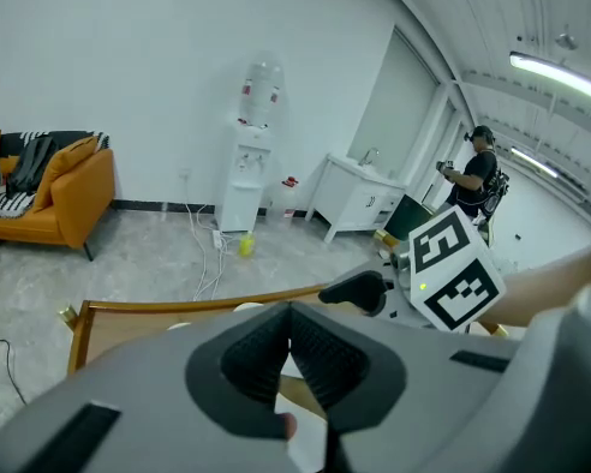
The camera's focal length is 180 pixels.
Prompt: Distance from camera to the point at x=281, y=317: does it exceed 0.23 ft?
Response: Yes.

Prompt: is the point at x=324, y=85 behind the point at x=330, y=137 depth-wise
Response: No.

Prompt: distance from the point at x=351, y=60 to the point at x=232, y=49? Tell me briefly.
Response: About 3.6 ft.

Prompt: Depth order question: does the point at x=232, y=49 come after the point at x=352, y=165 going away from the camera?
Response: No.

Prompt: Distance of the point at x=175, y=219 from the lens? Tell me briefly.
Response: Roughly 4.5 ft from the viewpoint.

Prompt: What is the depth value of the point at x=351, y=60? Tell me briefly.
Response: It's about 3.9 ft away.

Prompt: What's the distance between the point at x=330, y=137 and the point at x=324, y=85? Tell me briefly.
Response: I'd say 1.6 ft.

